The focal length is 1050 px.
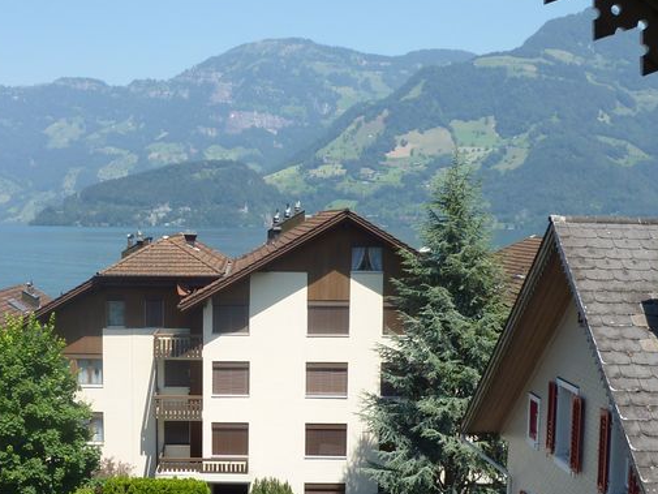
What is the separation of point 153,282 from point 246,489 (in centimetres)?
584

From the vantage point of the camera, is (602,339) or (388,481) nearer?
(602,339)

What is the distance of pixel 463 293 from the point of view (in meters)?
24.1

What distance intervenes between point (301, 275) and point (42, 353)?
6.54m

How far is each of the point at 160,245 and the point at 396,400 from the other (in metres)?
7.84

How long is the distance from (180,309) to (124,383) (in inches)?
131

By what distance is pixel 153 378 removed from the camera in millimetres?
26814

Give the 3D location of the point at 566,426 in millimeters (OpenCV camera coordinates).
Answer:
(2851, 2185, 12918)

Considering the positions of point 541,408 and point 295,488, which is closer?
point 541,408

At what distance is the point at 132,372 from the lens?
87.9 feet

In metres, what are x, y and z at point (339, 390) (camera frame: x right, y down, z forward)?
(0.26, 3.56, 25.95)

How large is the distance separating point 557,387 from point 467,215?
429 inches

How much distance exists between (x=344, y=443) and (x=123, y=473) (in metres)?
5.86

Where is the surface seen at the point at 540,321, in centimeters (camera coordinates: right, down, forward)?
(265, 95, 1358)

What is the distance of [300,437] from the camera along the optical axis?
1014 inches

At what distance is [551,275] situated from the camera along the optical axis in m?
12.7

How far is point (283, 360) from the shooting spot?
25689 millimetres

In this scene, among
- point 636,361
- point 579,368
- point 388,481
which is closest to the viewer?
point 636,361

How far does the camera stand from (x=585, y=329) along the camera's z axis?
11624 mm

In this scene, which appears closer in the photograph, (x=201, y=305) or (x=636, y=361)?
(x=636, y=361)

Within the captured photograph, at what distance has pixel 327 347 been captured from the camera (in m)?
25.7

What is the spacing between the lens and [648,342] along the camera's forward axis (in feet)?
35.5

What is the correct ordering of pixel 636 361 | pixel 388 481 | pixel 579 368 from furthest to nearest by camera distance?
1. pixel 388 481
2. pixel 579 368
3. pixel 636 361
